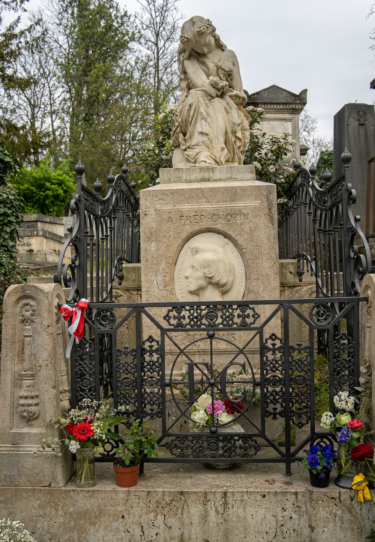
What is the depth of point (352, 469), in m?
2.88
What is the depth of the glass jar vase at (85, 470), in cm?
293.4
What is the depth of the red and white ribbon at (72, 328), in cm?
299.6
